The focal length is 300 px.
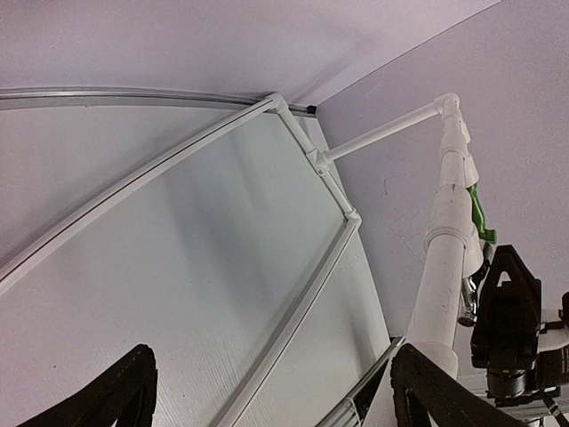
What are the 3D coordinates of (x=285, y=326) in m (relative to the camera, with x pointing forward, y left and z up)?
(0.550, -0.017, -0.224)

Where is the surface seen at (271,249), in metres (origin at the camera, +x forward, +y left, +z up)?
(0.584, 0.010, -0.079)

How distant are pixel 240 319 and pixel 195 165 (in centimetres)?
27.8

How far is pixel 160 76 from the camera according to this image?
0.49m

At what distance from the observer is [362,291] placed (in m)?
0.75

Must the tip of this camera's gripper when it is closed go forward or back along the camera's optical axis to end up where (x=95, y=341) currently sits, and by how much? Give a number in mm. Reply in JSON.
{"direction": "forward", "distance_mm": 231}

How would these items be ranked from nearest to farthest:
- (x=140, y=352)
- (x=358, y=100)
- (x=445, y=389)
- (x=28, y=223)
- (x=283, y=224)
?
(x=445, y=389) → (x=140, y=352) → (x=28, y=223) → (x=283, y=224) → (x=358, y=100)

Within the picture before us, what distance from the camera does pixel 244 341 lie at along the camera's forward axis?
0.48m

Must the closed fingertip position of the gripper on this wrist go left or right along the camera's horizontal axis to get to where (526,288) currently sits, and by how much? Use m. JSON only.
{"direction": "right", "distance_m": 0.211}

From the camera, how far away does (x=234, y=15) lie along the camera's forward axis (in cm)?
40.1

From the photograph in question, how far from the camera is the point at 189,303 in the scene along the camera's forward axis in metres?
0.44

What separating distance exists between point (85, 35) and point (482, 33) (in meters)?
0.81

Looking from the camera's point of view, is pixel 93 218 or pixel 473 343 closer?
pixel 473 343

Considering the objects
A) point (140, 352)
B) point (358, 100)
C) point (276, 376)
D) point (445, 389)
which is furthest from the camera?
point (358, 100)

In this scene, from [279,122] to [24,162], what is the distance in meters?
0.55

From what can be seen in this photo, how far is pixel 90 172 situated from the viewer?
1.266 ft

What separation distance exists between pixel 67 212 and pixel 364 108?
0.74 meters

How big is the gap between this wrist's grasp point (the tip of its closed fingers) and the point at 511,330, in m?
0.25

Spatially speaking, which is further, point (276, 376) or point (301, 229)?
point (301, 229)

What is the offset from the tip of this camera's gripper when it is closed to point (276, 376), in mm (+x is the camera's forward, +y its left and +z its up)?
(407, 2, -258)

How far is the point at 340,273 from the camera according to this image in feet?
2.33

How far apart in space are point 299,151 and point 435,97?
376 millimetres

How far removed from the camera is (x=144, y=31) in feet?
1.19

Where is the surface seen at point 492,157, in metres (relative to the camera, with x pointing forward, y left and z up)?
(0.580, -0.504, 0.119)

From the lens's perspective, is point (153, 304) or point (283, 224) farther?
point (283, 224)

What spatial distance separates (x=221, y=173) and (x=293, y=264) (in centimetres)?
23.5

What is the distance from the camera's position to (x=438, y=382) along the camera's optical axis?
6.5cm
